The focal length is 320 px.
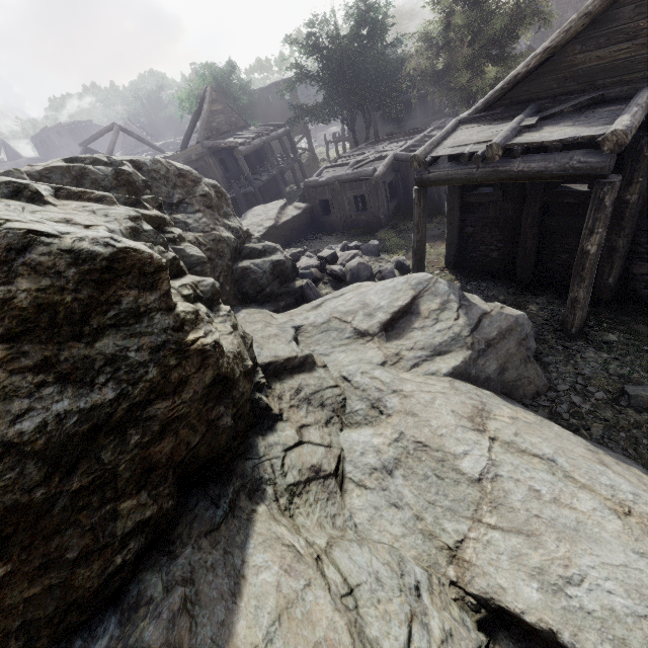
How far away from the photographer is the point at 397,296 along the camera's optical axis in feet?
27.9

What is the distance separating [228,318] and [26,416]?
120 inches

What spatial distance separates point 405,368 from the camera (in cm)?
705

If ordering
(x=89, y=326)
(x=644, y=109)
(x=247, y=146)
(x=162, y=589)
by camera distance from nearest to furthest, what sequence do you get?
(x=89, y=326)
(x=162, y=589)
(x=644, y=109)
(x=247, y=146)

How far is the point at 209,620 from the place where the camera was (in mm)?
2736

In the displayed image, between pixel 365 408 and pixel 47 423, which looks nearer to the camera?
pixel 47 423

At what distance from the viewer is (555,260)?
9.85 metres

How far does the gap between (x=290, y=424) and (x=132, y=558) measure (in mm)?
2746

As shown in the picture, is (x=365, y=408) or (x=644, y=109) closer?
(x=365, y=408)

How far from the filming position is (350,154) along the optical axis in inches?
826

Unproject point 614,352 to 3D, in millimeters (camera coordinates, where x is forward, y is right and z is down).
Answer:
(7766, 6953, 692)

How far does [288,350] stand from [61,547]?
459 centimetres

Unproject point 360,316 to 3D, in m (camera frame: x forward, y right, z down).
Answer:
(8.23, 0.94, -0.19)

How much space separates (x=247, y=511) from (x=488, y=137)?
32.4 ft

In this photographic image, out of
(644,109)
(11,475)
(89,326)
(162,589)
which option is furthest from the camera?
(644,109)

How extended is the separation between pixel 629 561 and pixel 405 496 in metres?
2.39

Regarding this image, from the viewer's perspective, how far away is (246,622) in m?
2.75

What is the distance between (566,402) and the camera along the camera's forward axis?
6949 millimetres

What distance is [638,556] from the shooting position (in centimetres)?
355

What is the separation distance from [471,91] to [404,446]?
27.8 meters

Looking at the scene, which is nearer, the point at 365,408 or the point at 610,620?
the point at 610,620

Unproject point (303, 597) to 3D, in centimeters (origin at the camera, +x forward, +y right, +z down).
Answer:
(300, -19, 253)

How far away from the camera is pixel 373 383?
6.23 m
